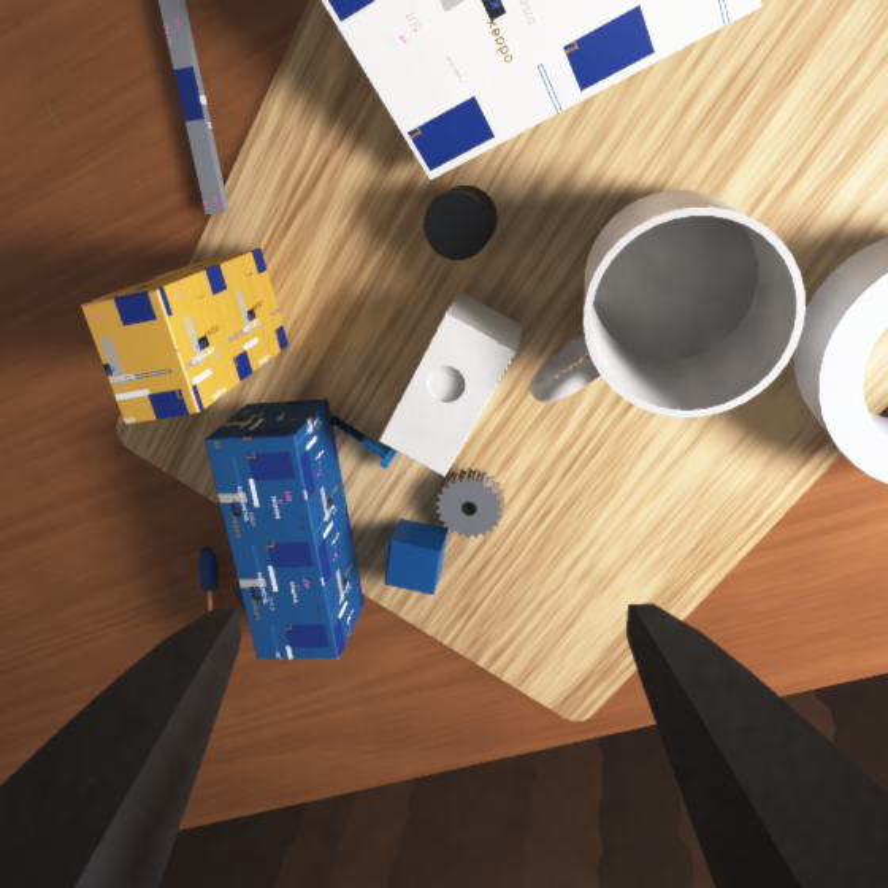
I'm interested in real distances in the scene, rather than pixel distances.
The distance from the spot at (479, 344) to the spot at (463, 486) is 9.7 cm.
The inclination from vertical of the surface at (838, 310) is 1 deg.
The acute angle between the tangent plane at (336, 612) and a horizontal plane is 88 deg.
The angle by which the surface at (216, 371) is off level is 90 deg.
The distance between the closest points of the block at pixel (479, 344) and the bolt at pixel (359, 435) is 1.9 cm.
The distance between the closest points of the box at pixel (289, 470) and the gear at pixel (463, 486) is 5.6 cm.
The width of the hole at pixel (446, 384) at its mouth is 1.9 cm.
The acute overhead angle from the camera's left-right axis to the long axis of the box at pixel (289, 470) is 83 deg.
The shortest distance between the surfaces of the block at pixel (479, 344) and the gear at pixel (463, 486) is 1.7 cm.
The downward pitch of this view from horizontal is 66 deg.
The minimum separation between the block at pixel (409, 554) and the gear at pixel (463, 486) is 0.6 cm.
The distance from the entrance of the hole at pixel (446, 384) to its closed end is 0.5 cm.
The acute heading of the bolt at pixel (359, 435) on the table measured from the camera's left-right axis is 32 deg.
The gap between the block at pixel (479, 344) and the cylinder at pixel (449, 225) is 2.1 cm.
